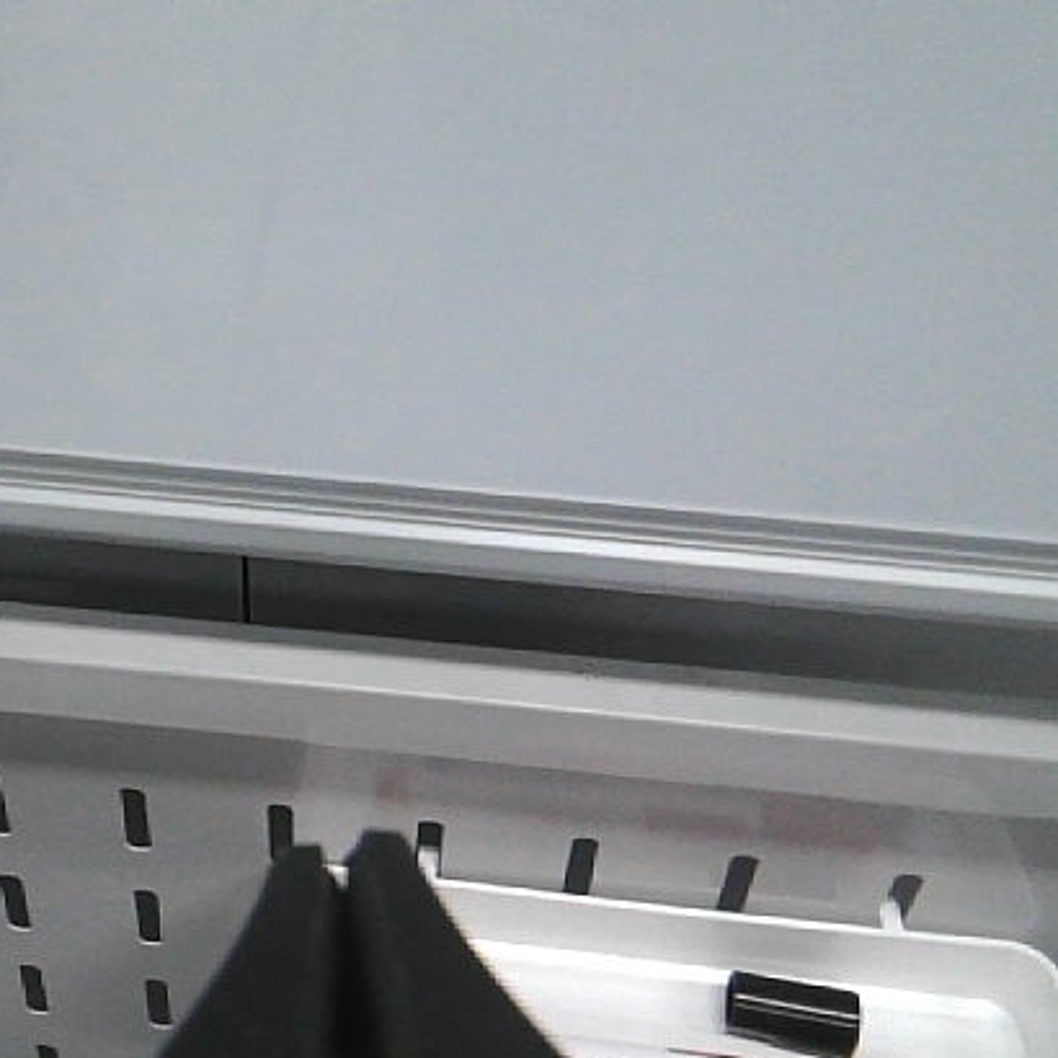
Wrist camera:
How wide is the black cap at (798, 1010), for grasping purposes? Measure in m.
About 0.017 meters.

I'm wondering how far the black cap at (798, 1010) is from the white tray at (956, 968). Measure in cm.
approx 4.7 centimeters

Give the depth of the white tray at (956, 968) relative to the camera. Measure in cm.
Roughly 34.6 centimeters.

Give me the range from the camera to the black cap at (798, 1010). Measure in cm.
About 33.8 centimeters.

